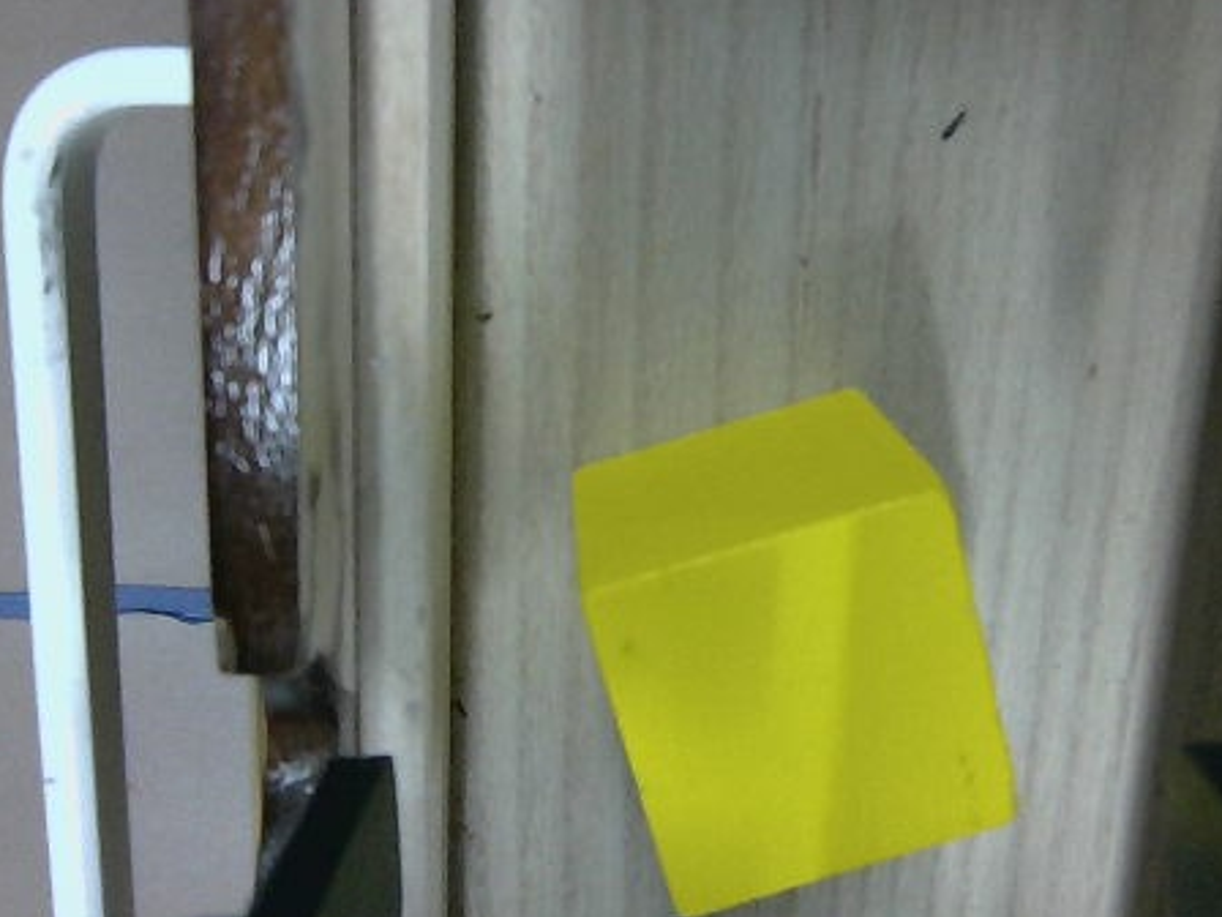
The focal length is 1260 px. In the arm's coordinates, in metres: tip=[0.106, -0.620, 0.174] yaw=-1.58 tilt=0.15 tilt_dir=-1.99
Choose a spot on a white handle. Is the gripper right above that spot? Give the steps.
White handle: at (72, 107)
Spot straight below the gripper: (765, 756)
Offset right in the image ≈ -0.084 m
Offset up in the image ≈ 0.085 m
Image right, in the arm's axes = (cos(yaw), sin(yaw)) = (cos(-1.58), sin(-1.58)) = (-0.009, -1.000)
Image up, in the arm's axes = (-sin(yaw), cos(yaw)) = (1.000, -0.009)
Move = offset right * image right + offset up * image up = -0.084 * (-0.009, -1.000) + 0.085 * (1.000, -0.009) = (0.086, 0.083) m
Goal = tip + move = (0.106, -0.620) + (0.086, 0.083) = (0.192, -0.537) m
Length of the move = sqrt(0.086^2 + 0.083^2) = 0.120 m
Lined up (within 0.02 m)? 0.120 >= 0.02, so no
